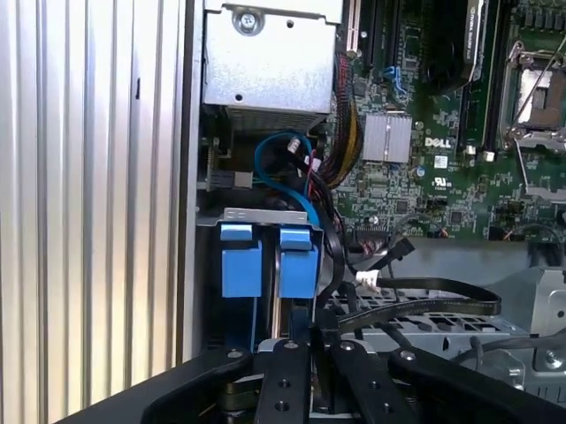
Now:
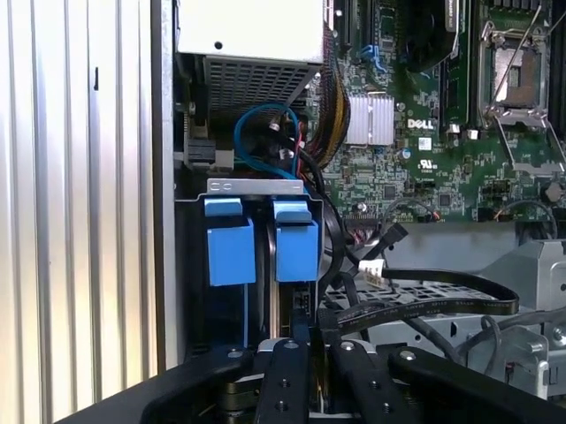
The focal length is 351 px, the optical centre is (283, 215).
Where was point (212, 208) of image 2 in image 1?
[227, 234]
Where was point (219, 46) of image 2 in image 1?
[239, 98]
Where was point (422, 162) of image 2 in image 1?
[436, 179]
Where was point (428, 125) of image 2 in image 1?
[445, 144]
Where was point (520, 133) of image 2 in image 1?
[541, 155]
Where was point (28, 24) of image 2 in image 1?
[82, 40]
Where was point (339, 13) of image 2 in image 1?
[364, 35]
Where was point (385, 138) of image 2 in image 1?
[400, 155]
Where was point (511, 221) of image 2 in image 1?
[523, 241]
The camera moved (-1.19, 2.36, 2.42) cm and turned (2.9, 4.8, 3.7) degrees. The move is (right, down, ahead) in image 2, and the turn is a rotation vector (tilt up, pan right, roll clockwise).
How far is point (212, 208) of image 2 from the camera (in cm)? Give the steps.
Match in image 1: (227, 234)
Lens distortion: small
Corrected for the turn = (227, 234) rotated by (-2.9, -4.8, -3.7) degrees = (198, 257)
Disparity in y = 257 − 208 = 49 px
Pixels from centre = 257 − 215 = 42 px
Depth = (focal length × move down − pixels from centre × move ahead) ÷ disparity = (351 × 2.36 − 42 × 2.42) ÷ 49 = (828.36 − 101.64) ÷ 49 = 726.72 ÷ 49 = 14.8 cm
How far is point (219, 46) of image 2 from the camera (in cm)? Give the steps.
Match in image 1: (239, 98)
Lens distortion: small
Corrected for the turn = (239, 98) rotated by (-2.9, -4.8, -3.7) degrees = (203, 120)
Disparity in y = 120 − 46 = 74 px
Pixels from centre = 120 − 215 = -95 px
Depth = (focal length × move down − pixels from centre × move ahead) ÷ disparity = (351 × 2.36 − (-95) × 2.42) ÷ 74 = (828.36 − (-229.9)) ÷ 74 = 1058.26 ÷ 74 = 14.3 cm
